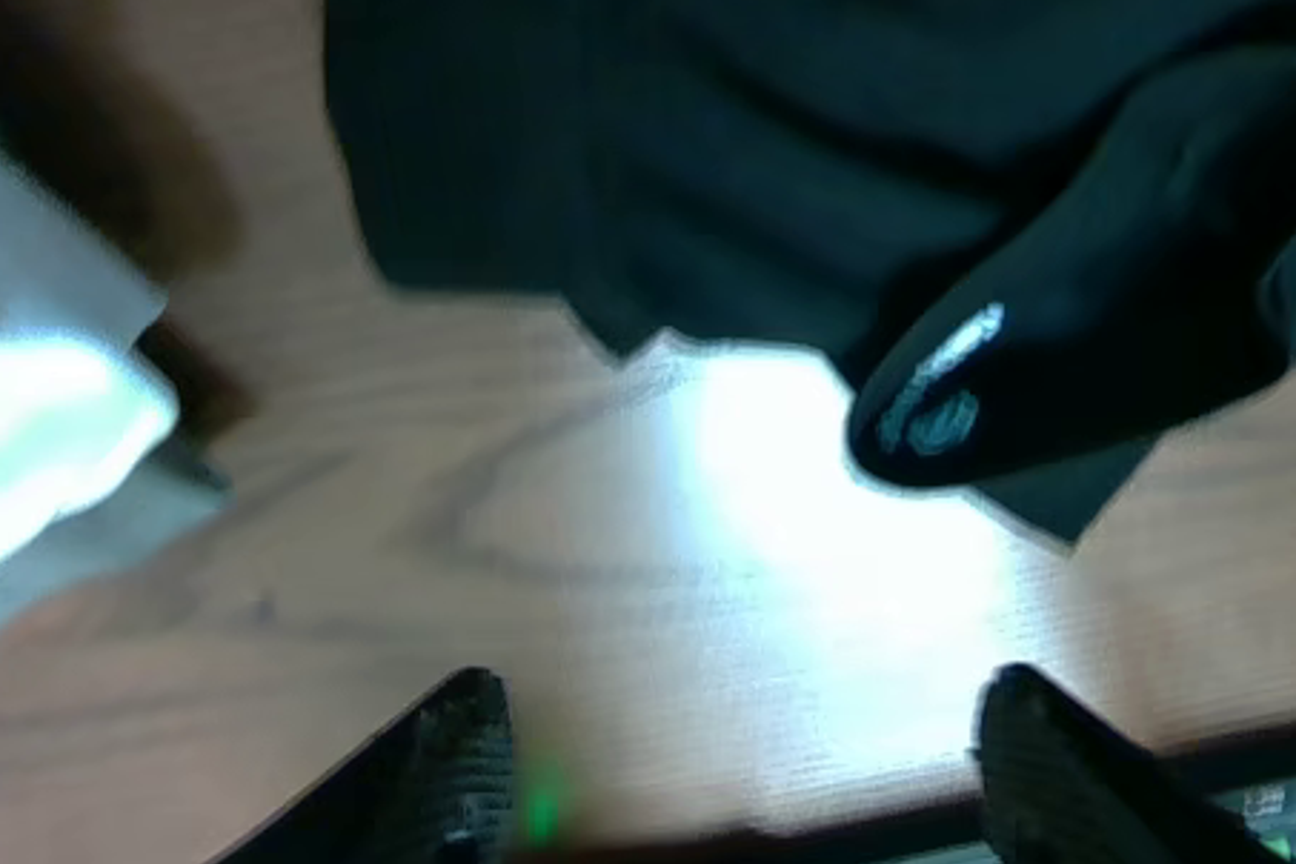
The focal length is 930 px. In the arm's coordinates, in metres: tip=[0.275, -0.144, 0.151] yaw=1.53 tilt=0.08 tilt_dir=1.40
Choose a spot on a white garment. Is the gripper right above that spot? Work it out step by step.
White garment: at (1, 407)
Spot straight below the gripper: (697, 245)
Offset right in the image ~ -0.137 m
Offset up in the image ~ -0.013 m
Image right, in the arm's axes = (cos(yaw), sin(yaw)) = (cos(1.53), sin(1.53)) = (0.041, 0.999)
Image up, in the arm's axes = (-sin(yaw), cos(yaw)) = (-0.999, 0.041)
Move = offset right * image right + offset up * image up = -0.137 * (0.041, 0.999) + (-0.013) * (-0.999, 0.041) = (0.007, -0.137) m
Goal = tip + move = (0.275, -0.144) + (0.007, -0.137) = (0.282, -0.281) m
Distance to move = sqrt(0.007**2 + (-0.137)**2) = 0.137 m
Lined up (within 0.02 m)? 0.137 >= 0.02, so no
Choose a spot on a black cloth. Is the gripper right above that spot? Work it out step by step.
Black cloth: at (1031, 135)
Spot straight below the gripper: (697, 245)
Offset right in the image ~ 0.081 m
Offset up in the image ~ 0.027 m
Image right, in the arm's axes = (cos(yaw), sin(yaw)) = (cos(1.53), sin(1.53)) = (0.041, 0.999)
Image up, in the arm's axes = (-sin(yaw), cos(yaw)) = (-0.999, 0.041)
Move = offset right * image right + offset up * image up = 0.081 * (0.041, 0.999) + 0.027 * (-0.999, 0.041) = (-0.024, 0.082) m
Goal = tip + move = (0.275, -0.144) + (-0.024, 0.082) = (0.251, -0.062) m
Distance to move = sqrt((-0.024)**2 + 0.082**2) = 0.085 m
Lined up (within 0.02 m)? 0.085 >= 0.02, so no
